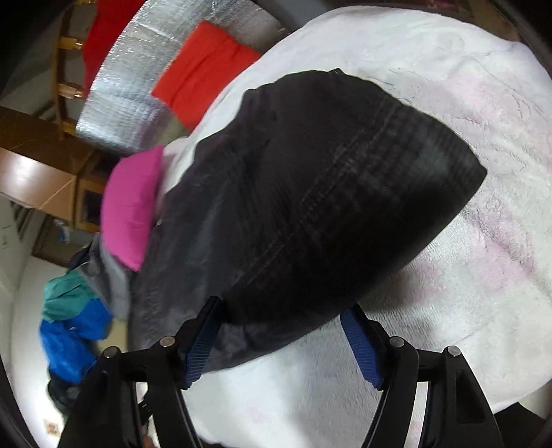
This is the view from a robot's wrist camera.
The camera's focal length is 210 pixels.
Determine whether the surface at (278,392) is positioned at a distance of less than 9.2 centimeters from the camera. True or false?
false
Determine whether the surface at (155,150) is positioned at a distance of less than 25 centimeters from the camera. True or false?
false
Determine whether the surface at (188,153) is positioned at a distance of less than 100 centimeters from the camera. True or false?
true
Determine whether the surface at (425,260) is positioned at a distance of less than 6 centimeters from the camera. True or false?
false
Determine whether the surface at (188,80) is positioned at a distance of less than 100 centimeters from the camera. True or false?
true
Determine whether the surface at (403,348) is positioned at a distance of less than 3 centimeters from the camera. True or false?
false
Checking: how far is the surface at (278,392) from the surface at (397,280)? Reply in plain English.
Around 13.7 centimeters.
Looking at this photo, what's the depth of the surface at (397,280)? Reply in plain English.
Approximately 11.6 centimeters.
